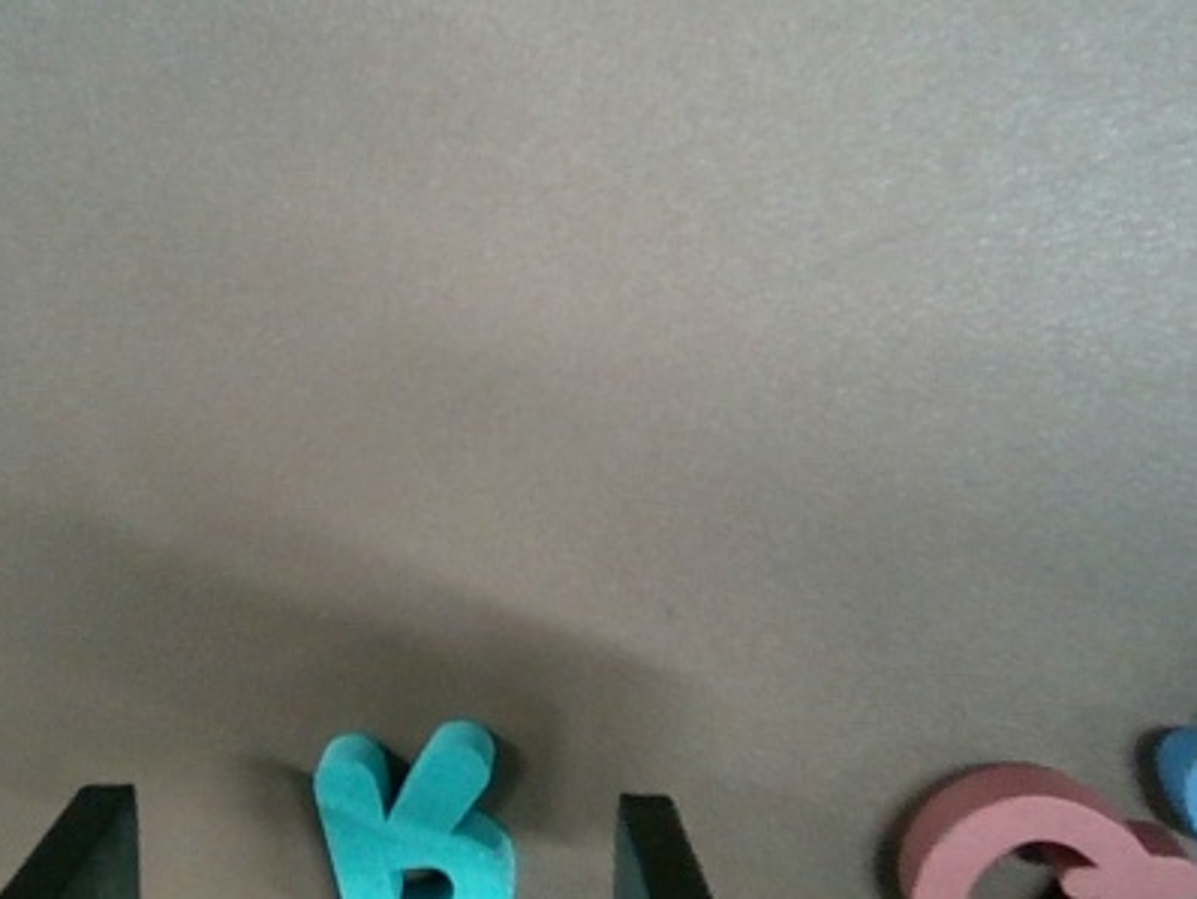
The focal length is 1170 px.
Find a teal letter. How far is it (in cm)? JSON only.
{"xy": [416, 840], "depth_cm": 16.5}
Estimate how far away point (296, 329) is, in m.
0.156
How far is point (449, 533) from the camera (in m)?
0.162
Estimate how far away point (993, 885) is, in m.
0.169
